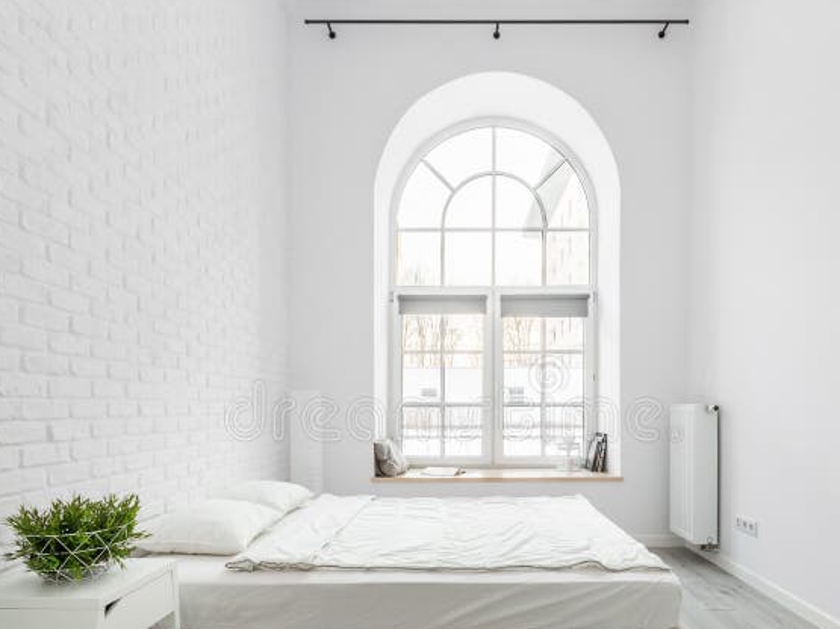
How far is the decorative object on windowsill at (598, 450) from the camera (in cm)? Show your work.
Edges: (597, 431), (596, 473)
Real size ≈ 30.0 cm
Size in the image = √((597 − 596)² + (473 − 431)²) = 42 px
Focal length ≈ 620 px
Depth = focal length × real size / size in the image = 620 × 30.0 / 42 = 442.9 cm
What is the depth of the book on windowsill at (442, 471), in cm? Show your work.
Edges: (417, 471), (466, 471)
Real size ≈ 35.5 cm
Size in the image = 466 − 417 = 49 px
Depth = focal length × real size / size in the image = 620 × 35.5 / 49 = 449.2 cm
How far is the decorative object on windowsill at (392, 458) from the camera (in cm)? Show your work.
Edges: (389, 439), (389, 477)
Real size ≈ 26.7 cm
Size in the image = 477 − 439 = 38 px
Depth = focal length × real size / size in the image = 620 × 26.7 / 38 = 435.6 cm
